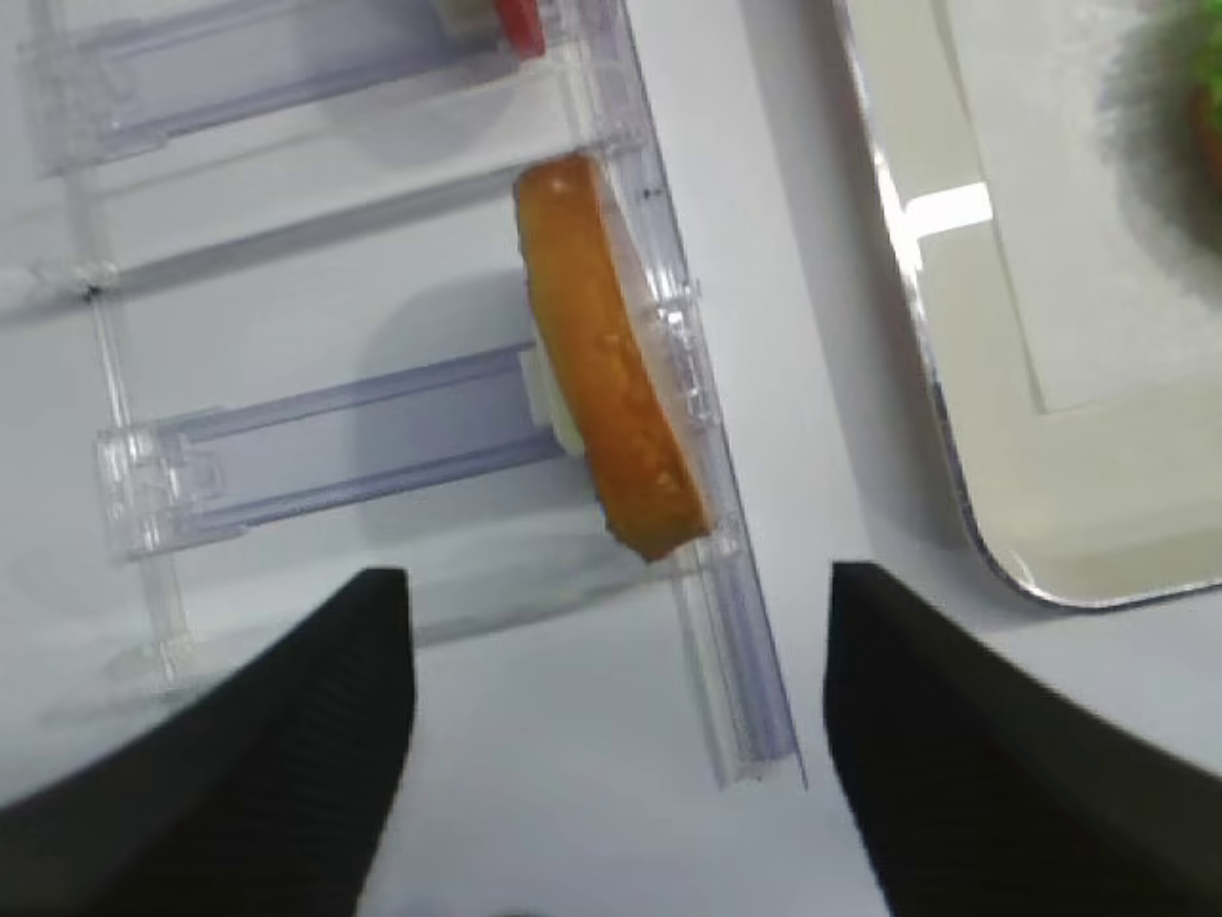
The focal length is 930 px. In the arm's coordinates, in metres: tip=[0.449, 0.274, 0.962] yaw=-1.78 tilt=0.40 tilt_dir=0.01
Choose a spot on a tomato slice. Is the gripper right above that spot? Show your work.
Tomato slice: at (527, 42)
Where the gripper would land: (647, 555)
Offset right in the picture ≈ -0.030 m
Offset up in the picture ≈ 0.122 m
Picture right, in the arm's axes = (cos(yaw), sin(yaw)) = (cos(-1.78), sin(-1.78)) = (-0.208, -0.978)
Picture up, in the arm's axes = (-sin(yaw), cos(yaw)) = (0.978, -0.208)
Move = offset right × picture right + offset up × picture up = -0.030 × (-0.208, -0.978) + 0.122 × (0.978, -0.208) = (0.126, 0.004) m
Goal = tip + move = (0.449, 0.274) + (0.126, 0.004) = (0.575, 0.278) m
Distance to move = √(0.126² + 0.004²) = 0.126 m
Lined up (within 0.02 m)? 0.126 ≥ 0.02, so no
